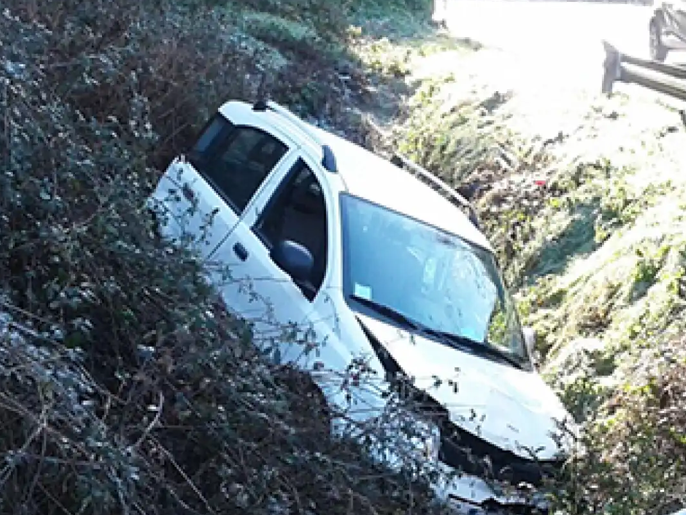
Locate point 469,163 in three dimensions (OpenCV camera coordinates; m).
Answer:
(1.42, -1.06, 13.15)

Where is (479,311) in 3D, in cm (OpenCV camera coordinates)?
(84, 33, 720)

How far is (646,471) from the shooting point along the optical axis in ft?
19.9

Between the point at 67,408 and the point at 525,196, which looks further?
the point at 525,196

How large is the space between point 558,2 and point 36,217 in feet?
132

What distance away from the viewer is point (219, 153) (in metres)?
8.79

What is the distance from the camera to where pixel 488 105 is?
47.9 feet

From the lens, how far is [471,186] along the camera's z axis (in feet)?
42.0

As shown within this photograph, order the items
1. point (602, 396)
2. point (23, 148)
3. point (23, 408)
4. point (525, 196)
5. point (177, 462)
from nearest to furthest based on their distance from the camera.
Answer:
point (23, 408) → point (177, 462) → point (23, 148) → point (602, 396) → point (525, 196)

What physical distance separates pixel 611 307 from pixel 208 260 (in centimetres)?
340

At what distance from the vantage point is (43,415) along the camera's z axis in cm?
402

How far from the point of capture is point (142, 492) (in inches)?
172

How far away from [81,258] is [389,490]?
1.78m

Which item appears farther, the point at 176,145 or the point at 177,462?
the point at 176,145

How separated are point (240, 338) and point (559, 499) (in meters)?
1.81

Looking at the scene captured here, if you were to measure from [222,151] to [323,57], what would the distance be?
311 inches

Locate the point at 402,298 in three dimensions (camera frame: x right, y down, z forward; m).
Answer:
(0.35, 0.24, 6.86)

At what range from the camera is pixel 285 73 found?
14.8 m

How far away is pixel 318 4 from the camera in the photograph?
65.4ft

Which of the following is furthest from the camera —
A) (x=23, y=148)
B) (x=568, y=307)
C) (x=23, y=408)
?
(x=568, y=307)

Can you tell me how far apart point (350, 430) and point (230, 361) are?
629mm

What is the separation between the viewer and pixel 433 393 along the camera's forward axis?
596cm

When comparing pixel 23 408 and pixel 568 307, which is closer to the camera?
pixel 23 408
